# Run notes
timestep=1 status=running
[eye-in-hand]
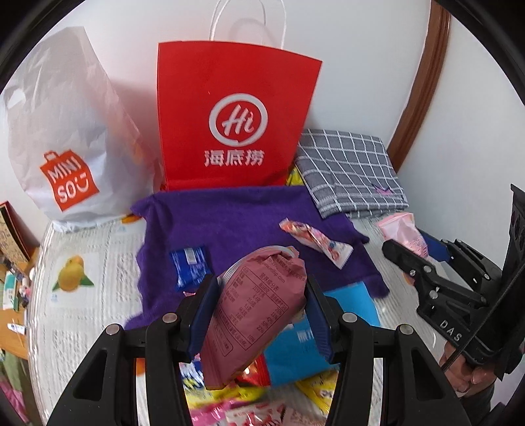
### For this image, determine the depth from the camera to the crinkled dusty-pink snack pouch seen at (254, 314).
Around 90mm.

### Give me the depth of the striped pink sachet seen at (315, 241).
Around 312mm.

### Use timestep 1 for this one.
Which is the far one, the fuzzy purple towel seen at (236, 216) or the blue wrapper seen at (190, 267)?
The fuzzy purple towel.

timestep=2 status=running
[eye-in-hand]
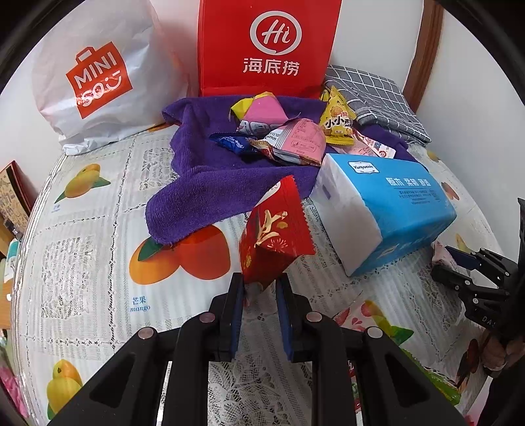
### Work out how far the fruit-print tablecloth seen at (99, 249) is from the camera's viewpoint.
Around 136mm.

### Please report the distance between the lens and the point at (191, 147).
Around 178mm.

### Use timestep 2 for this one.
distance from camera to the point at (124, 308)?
Around 113mm.

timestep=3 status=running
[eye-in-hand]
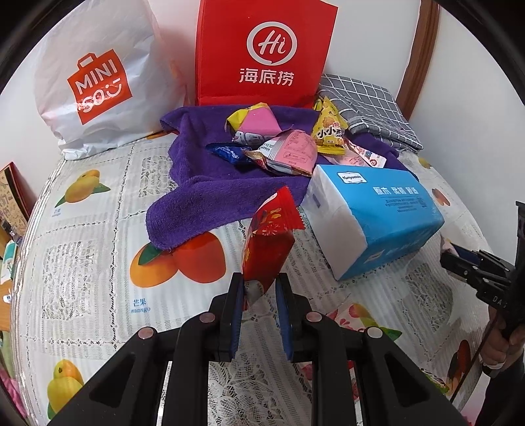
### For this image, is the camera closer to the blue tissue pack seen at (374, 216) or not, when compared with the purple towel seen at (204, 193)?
Yes.

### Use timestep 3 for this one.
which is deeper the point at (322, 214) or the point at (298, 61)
The point at (298, 61).

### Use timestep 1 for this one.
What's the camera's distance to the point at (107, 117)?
Around 170mm.

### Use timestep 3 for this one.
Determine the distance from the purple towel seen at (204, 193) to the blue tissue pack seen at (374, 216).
Around 134mm.

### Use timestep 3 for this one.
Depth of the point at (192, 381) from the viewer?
Around 44mm.

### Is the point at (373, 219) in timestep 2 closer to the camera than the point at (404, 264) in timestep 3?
Yes.

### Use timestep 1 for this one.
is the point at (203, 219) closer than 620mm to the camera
Yes.

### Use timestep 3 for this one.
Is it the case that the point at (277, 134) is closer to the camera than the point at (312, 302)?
No.

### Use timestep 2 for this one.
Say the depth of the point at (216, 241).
Around 158mm.

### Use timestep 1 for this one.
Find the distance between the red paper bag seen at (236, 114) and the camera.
Around 249mm.

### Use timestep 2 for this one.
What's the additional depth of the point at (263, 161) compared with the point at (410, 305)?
Around 81mm.

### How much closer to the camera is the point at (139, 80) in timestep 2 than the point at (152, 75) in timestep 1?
68mm.

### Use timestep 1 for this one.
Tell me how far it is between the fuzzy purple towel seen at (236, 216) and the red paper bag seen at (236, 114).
Around 166mm.

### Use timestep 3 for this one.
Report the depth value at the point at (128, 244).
Around 153mm.

